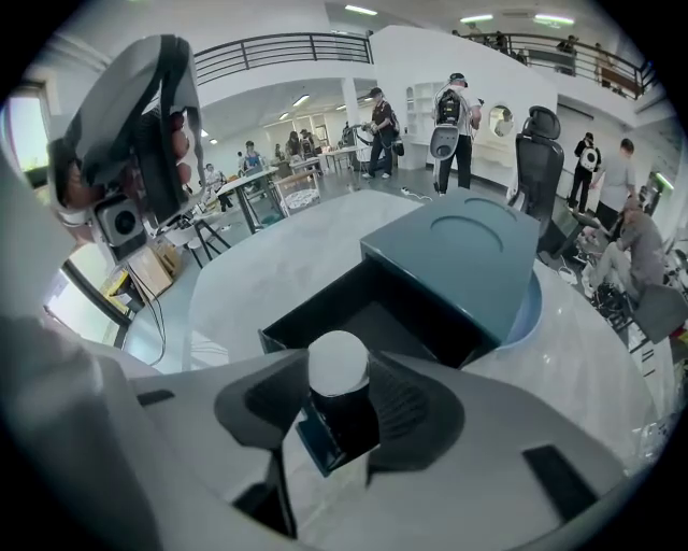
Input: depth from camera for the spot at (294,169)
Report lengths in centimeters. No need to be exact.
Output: Roughly 368 cm from the viewpoint.
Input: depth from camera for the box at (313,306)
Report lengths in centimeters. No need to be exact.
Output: Roughly 16 cm from the viewpoint.
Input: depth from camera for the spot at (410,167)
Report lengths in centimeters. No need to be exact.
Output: Roughly 340 cm from the viewpoint.
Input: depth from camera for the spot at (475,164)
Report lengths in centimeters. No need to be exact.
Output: Roughly 234 cm from the viewpoint.
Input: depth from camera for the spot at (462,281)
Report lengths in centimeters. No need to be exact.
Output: Roughly 11 cm from the viewpoint.
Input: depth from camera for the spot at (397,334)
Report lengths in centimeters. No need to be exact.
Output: Roughly 18 cm from the viewpoint.
